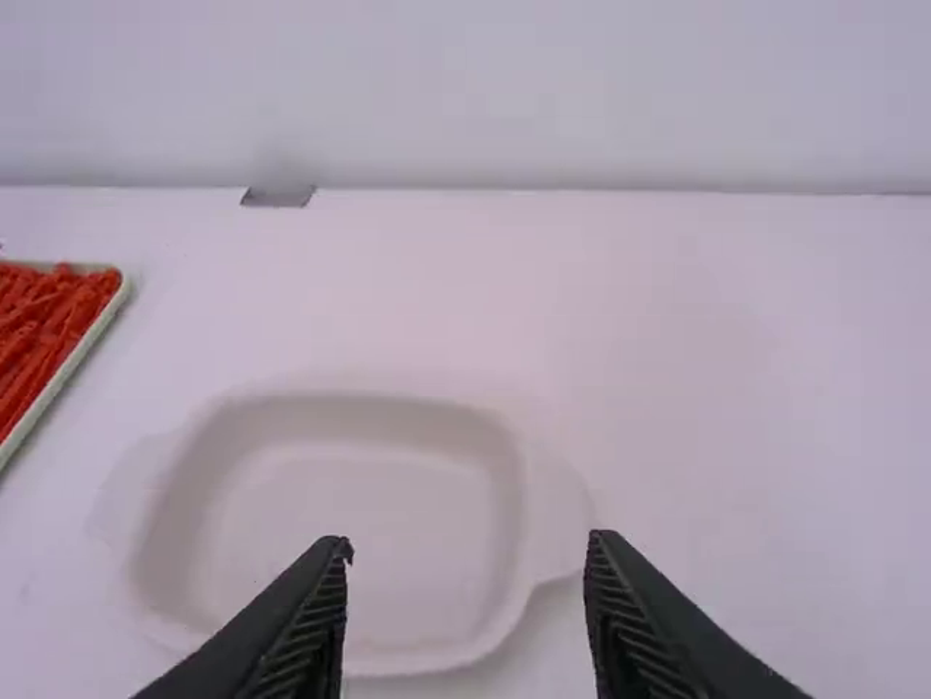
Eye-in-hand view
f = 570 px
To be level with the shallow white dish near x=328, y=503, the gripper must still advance 0.18 m.
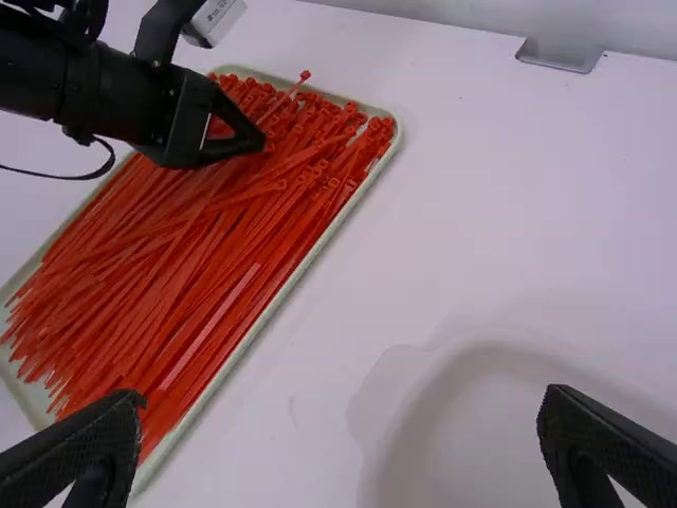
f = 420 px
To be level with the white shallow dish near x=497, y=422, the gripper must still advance 0.10 m.
